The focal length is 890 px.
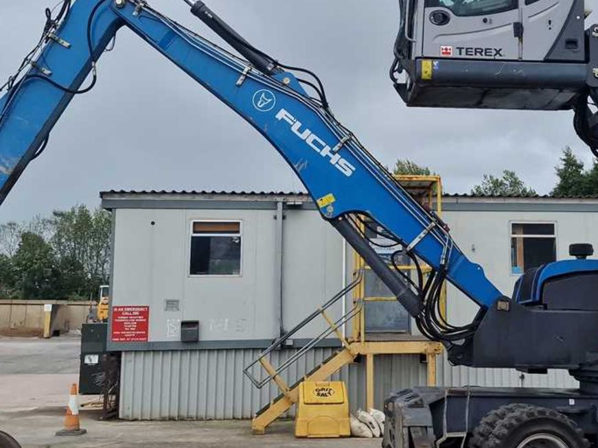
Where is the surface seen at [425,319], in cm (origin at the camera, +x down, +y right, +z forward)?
(95, 127, 883)

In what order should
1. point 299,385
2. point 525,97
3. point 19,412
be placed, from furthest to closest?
point 19,412 → point 299,385 → point 525,97

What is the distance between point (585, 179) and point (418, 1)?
148ft

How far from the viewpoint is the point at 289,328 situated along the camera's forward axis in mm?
17339

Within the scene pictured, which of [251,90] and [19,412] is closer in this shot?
[251,90]

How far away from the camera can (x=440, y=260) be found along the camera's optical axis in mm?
8705

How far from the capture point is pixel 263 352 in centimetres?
1720

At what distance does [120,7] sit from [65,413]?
11.9 m

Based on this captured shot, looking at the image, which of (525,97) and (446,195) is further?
(446,195)

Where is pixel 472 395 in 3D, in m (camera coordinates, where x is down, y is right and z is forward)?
(1.63, 1.66, 8.38)

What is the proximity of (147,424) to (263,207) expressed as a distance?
453cm

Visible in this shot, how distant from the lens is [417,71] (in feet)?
26.0

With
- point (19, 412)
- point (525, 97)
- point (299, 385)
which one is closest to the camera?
point (525, 97)

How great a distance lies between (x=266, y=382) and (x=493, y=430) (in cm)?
930

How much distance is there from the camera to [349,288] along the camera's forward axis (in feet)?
52.5

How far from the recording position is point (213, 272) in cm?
1746

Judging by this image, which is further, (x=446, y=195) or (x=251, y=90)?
(x=446, y=195)

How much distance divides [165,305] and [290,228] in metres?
2.78

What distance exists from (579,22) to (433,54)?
1.45 m

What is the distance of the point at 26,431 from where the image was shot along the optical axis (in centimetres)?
1609

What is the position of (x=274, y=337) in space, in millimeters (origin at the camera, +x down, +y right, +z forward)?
(2175, -430, 17280)

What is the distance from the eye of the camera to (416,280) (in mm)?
9429

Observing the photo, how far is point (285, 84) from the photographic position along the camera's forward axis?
353 inches
